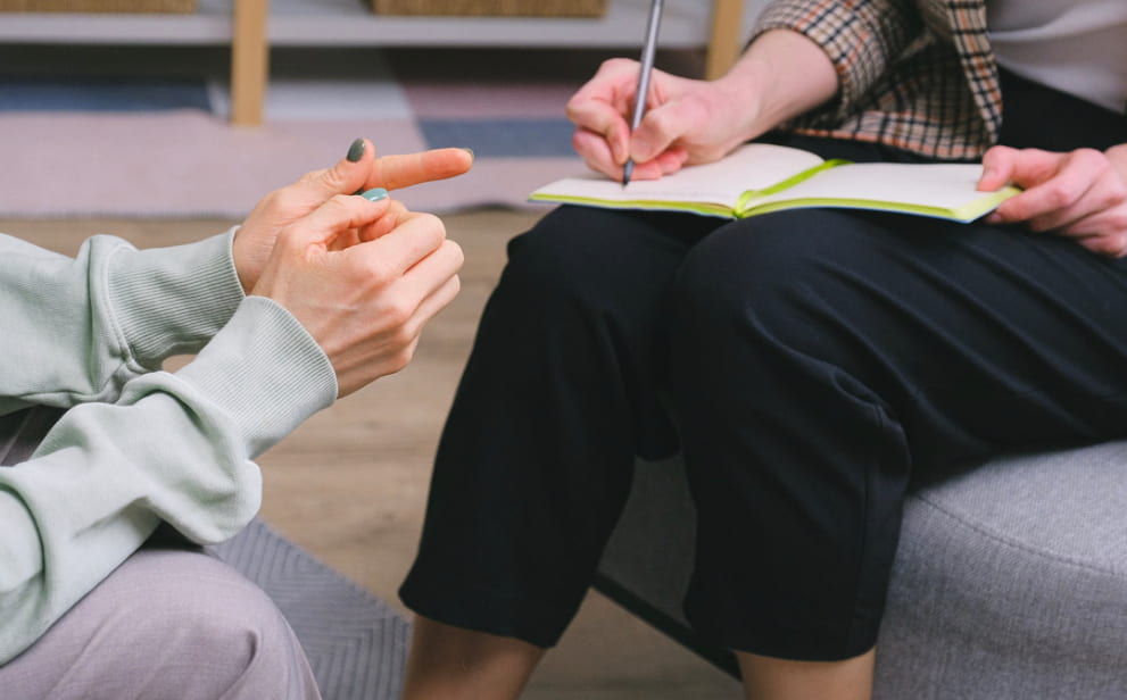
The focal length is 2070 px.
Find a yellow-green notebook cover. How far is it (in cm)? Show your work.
Location: (792, 188)
Opposite edges: (529, 198), (1013, 188)
Span in pixels = sqrt((1013 - 529)^2 + (198 - 188)^2) = 484 px
Actual span: about 28.0 cm
Depth = focal length * actual span / span in pixels = 2070 * 28.0 / 484 = 119.8 cm
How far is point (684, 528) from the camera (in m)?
1.250
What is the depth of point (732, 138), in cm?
127.6
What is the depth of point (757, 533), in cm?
110.8
